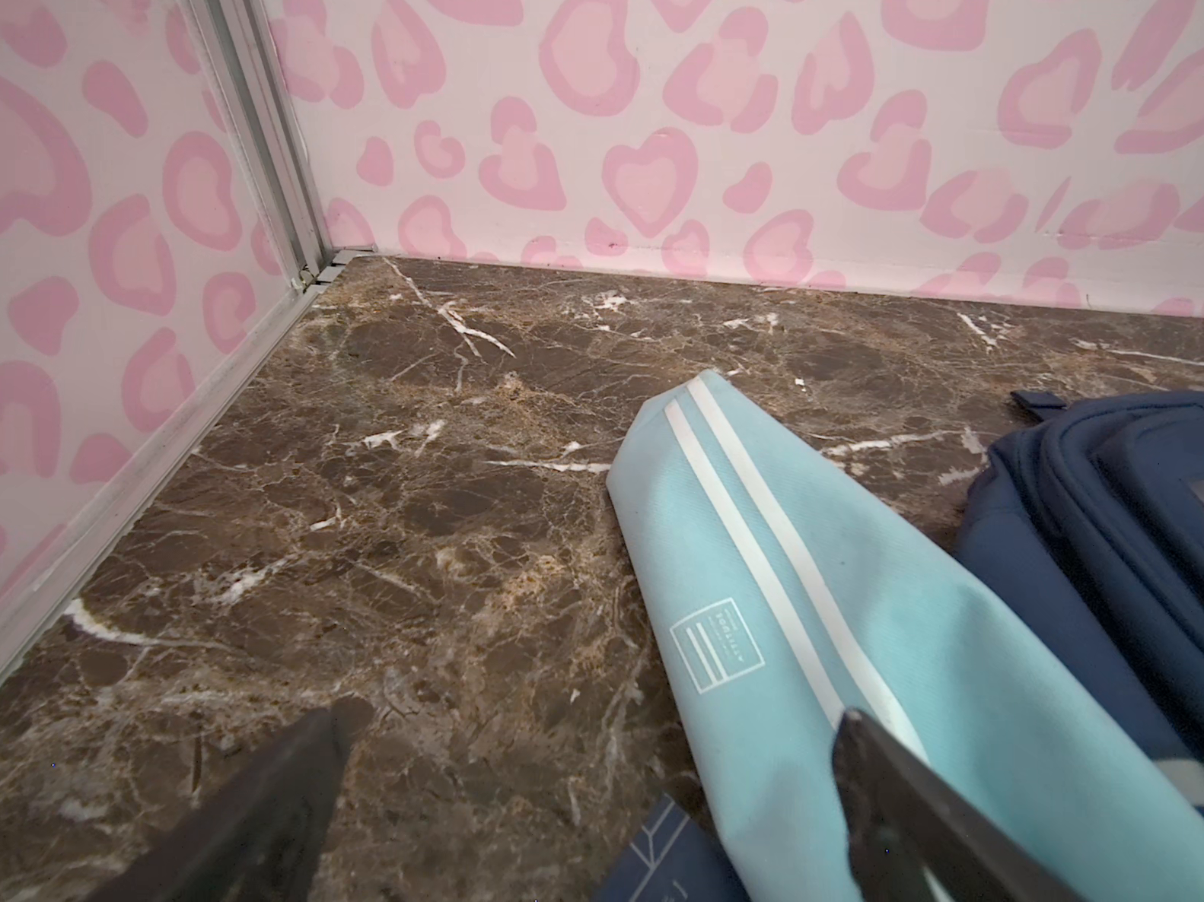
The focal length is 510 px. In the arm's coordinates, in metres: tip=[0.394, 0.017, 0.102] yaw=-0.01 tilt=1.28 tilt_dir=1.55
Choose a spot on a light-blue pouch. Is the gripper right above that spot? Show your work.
Light-blue pouch: pixel (817, 606)
Where the gripper would land: (566, 856)
Gap right in the image ≈ 0.077 m
Gap up in the image ≈ 0.051 m
Image right, in the arm's axes = (cos(yaw), sin(yaw)) = (cos(-0.01), sin(-0.01)) = (1.000, -0.010)
Image up, in the arm's axes = (-sin(yaw), cos(yaw)) = (0.010, 1.000)
Move = gap right · image right + gap up · image up = 0.077 · (1.000, -0.010) + 0.051 · (0.010, 1.000) = (0.078, 0.050) m
New position = tip + move = (0.394, 0.017) + (0.078, 0.050) = (0.472, 0.067) m
Distance to move = √(0.078² + 0.050²) = 0.093 m
Lined up (within 0.02 m)? 0.093 ≥ 0.02, so no
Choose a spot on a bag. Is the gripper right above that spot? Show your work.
Bag: pixel (1173, 558)
Where the gripper would land: (566, 856)
Gap right in the image ≈ 0.212 m
Gap up in the image ≈ 0.071 m
Image right, in the arm's axes = (cos(yaw), sin(yaw)) = (cos(-0.01), sin(-0.01)) = (1.000, -0.010)
Image up, in the arm's axes = (-sin(yaw), cos(yaw)) = (0.010, 1.000)
Move = gap right · image right + gap up · image up = 0.212 · (1.000, -0.010) + 0.071 · (0.010, 1.000) = (0.213, 0.069) m
New position = tip + move = (0.394, 0.017) + (0.213, 0.069) = (0.607, 0.086) m
Distance to move = √(0.213² + 0.069²) = 0.224 m
Lined up (within 0.02 m)? 0.224 ≥ 0.02, so no
